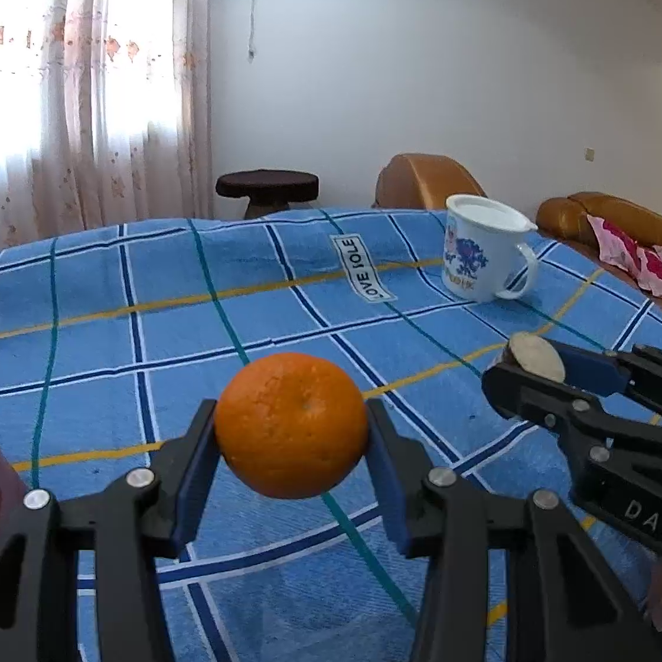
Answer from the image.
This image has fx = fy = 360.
<question>how wide would u say the orange is
(in inches)</question>
<answer>1.7</answer>
<question>Range to the orange (inches)?</question>
<answer>3.6</answer>
